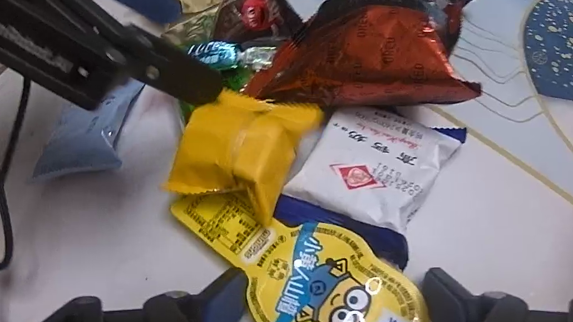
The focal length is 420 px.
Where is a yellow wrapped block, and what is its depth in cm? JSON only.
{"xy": [241, 151], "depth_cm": 16.2}
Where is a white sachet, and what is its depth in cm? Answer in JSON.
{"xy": [380, 162], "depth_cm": 17.9}
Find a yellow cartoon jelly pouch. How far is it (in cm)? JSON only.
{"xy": [324, 290], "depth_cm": 15.6}
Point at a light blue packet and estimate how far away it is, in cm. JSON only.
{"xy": [85, 134], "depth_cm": 19.5}
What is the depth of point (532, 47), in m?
0.24
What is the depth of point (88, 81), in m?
0.11
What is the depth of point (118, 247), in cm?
18.1
